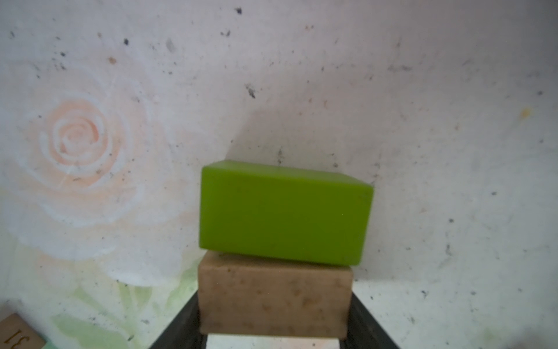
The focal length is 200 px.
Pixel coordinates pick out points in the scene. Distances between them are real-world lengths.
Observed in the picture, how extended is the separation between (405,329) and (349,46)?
0.146 metres

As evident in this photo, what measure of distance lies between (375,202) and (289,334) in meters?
0.069

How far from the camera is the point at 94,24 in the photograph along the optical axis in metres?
0.086

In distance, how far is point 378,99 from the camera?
9.0 centimetres

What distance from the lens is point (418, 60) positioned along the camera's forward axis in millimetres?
87

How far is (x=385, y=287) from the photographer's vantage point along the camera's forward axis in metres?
0.109

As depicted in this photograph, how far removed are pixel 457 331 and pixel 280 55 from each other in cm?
17.2

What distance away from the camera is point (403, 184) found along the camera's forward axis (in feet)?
0.321

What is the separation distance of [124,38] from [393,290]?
17.8cm

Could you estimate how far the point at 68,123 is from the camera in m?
0.093

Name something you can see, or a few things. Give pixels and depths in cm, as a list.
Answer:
- tan block (273, 299): 7.5 cm
- green block (284, 214): 7.0 cm

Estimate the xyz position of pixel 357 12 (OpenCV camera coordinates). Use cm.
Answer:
(3.6, -6.9, 8.4)

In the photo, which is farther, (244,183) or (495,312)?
(495,312)

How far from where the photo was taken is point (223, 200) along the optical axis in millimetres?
69

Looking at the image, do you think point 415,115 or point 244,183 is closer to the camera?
point 244,183

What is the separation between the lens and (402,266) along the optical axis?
0.106m

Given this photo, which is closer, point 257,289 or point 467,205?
point 257,289

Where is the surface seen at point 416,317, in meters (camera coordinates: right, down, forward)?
(0.082, 0.072, 0.112)
